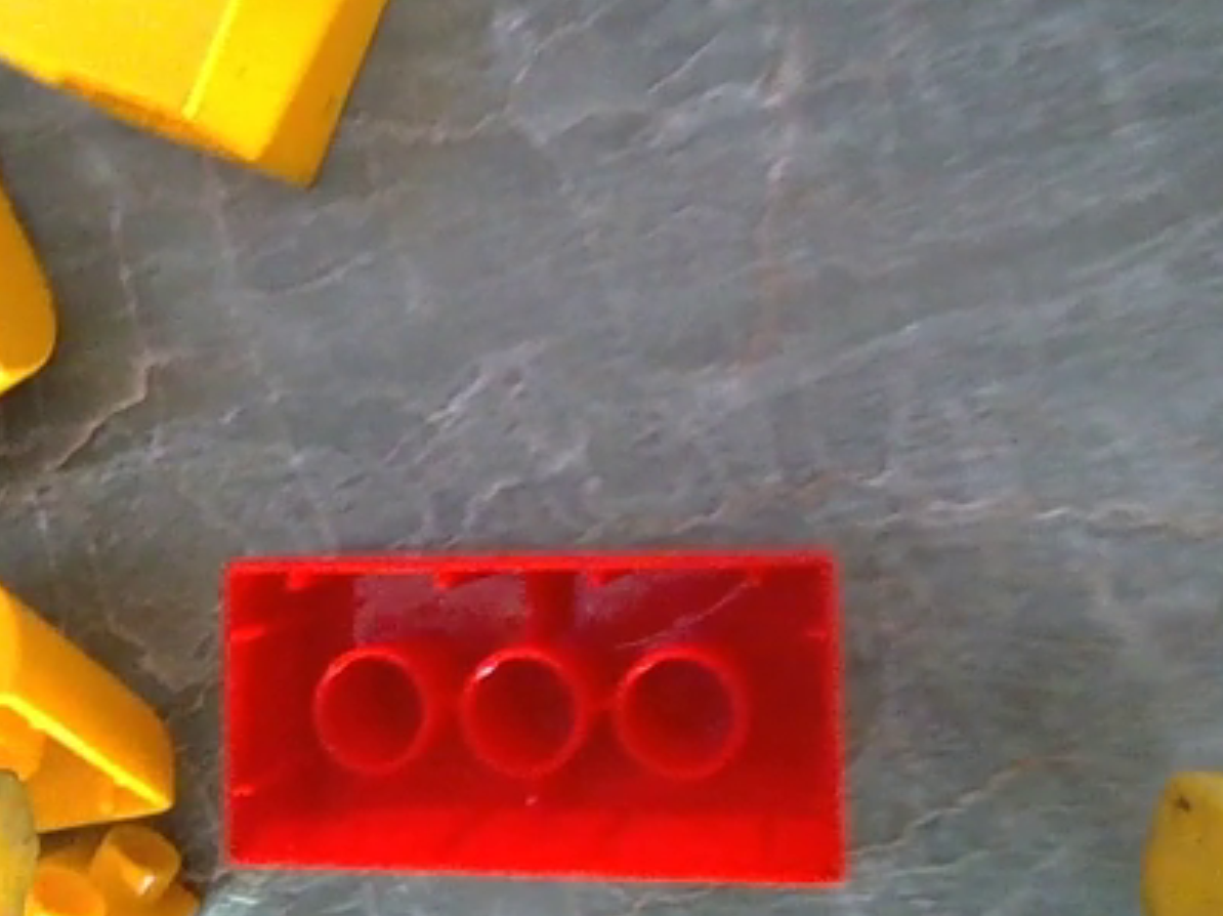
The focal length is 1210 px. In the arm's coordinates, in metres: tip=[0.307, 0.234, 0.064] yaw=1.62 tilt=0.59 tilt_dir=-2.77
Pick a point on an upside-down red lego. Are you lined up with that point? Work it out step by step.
Upside-down red lego: pixel (533, 714)
Spot straight below the gripper: (648, 760)
Offset right in the image ~ -0.012 m
Offset up in the image ~ 0.004 m
Image right, in the arm's axes = (cos(yaw), sin(yaw)) = (cos(1.62), sin(1.62)) = (-0.049, 0.999)
Image up, in the arm's axes = (-sin(yaw), cos(yaw)) = (-0.999, -0.049)
Move = offset right * image right + offset up * image up = -0.012 * (-0.049, 0.999) + 0.004 * (-0.999, -0.049) = (-0.003, -0.012) m
Target = tip + move = (0.307, 0.234) + (-0.003, -0.012) = (0.304, 0.222) m
Length of the move = sqrt((-0.003)**2 + (-0.012)**2) = 0.012 m
Lined up (within 0.02 m)? 0.012 < 0.02, so yes
